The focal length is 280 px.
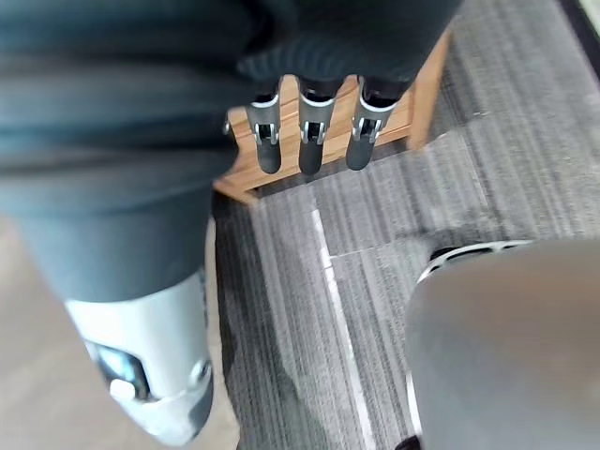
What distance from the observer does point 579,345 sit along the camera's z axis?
0.110 m

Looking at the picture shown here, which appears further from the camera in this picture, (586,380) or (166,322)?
(586,380)

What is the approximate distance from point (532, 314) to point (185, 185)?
0.518ft

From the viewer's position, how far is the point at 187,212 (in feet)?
0.261

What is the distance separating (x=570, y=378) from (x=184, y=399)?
14.1 cm

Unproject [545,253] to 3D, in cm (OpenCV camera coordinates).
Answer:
(13.7, 1.0, 15.1)

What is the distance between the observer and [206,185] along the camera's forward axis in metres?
0.068

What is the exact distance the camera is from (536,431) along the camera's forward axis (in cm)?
11.2

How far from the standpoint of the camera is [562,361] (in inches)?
4.36

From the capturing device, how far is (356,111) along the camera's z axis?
5.40 inches

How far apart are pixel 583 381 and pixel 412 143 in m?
0.486

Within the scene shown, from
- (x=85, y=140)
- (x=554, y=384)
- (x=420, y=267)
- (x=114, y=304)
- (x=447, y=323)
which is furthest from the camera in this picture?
(x=420, y=267)

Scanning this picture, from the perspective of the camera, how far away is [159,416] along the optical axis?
0.243 feet

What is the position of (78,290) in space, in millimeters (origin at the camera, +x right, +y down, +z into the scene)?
(-59, 15, 77)

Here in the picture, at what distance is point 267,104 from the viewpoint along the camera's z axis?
0.409 ft

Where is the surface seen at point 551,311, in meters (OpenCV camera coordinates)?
(0.116, 0.034, 0.124)

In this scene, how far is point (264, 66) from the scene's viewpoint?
0.203 feet

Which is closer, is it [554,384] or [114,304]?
[114,304]

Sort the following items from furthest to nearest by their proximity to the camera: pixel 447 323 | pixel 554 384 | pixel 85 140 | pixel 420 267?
pixel 420 267, pixel 447 323, pixel 554 384, pixel 85 140

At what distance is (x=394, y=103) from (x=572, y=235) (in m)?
0.473

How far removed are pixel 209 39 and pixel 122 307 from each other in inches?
2.76

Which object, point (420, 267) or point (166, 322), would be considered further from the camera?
point (420, 267)
